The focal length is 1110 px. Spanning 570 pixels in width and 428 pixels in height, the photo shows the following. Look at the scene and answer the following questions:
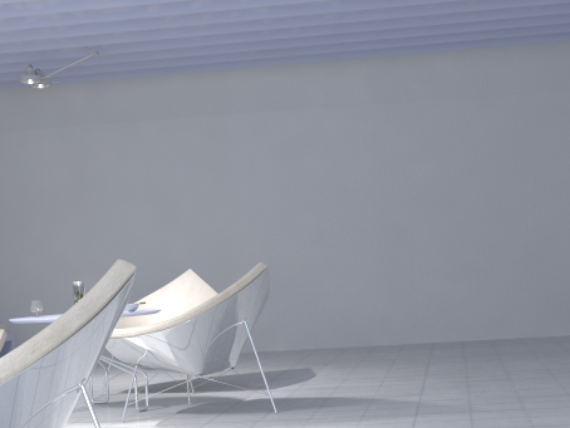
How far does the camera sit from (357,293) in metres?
9.77

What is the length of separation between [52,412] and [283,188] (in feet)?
24.4

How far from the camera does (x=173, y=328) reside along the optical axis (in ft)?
17.5

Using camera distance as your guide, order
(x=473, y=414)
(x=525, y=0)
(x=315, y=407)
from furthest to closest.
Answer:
(x=525, y=0)
(x=315, y=407)
(x=473, y=414)

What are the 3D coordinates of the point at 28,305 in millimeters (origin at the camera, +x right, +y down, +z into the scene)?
(-2350, 842, 10223)

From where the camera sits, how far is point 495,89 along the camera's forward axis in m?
9.67

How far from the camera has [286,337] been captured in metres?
9.85

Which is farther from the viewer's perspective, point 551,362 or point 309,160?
point 309,160

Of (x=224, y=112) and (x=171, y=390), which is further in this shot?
(x=224, y=112)

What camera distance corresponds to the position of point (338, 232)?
9.82m

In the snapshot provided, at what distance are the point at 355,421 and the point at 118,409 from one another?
1.63 meters

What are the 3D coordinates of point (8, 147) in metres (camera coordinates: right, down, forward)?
(-2.54, -0.61, 10.32)

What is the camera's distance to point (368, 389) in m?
6.30

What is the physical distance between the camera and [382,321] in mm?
9736

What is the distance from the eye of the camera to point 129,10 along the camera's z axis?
297 inches

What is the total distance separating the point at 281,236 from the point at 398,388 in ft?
12.4

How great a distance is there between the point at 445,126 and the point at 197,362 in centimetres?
486

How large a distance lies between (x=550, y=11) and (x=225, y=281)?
12.1ft

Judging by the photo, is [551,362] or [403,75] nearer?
[551,362]

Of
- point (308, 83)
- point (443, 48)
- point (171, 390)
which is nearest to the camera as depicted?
point (171, 390)

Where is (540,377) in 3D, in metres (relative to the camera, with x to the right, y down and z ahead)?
(1.48, 0.94, 6.38)

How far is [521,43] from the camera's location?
9214mm

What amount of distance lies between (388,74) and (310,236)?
1.58 m
